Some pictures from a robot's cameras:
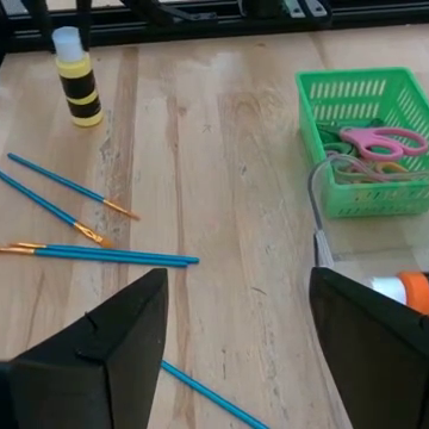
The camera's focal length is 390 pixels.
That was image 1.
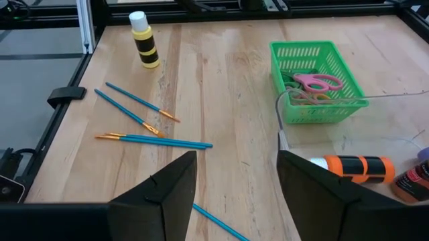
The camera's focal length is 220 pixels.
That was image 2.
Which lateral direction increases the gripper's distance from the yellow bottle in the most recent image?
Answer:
right
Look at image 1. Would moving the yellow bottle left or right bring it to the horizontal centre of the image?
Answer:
right
